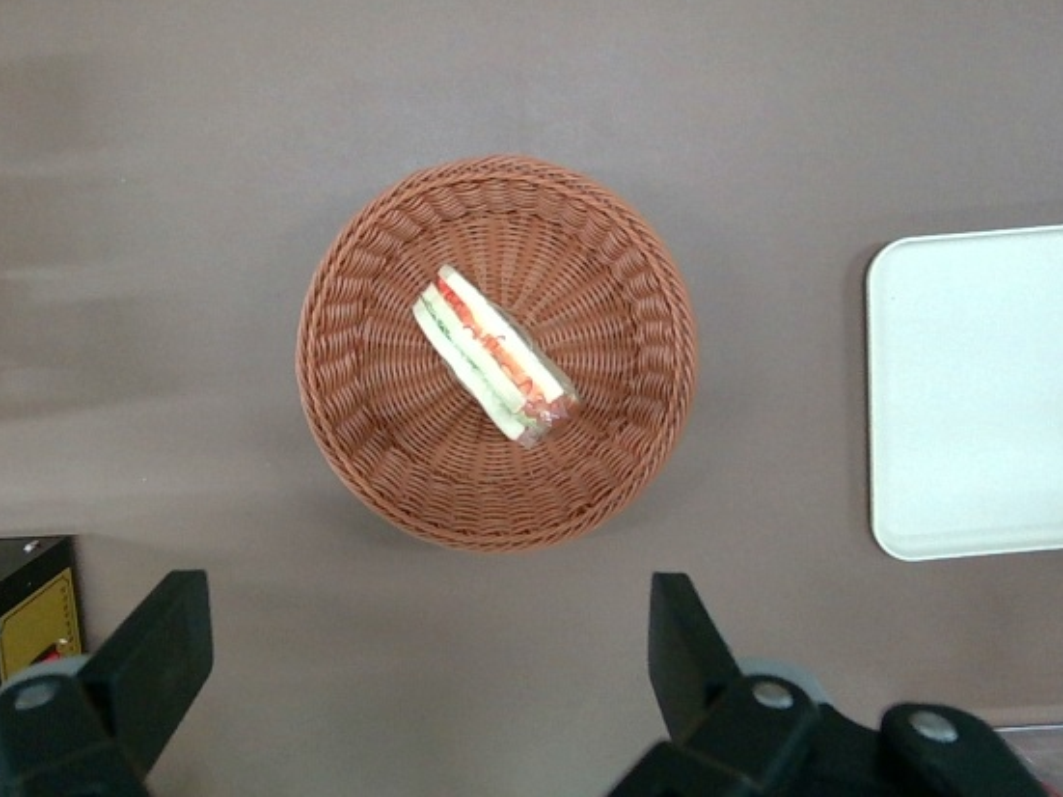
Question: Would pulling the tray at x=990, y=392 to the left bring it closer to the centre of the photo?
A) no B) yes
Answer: B

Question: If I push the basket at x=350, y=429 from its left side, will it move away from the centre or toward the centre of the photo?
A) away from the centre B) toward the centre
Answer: B

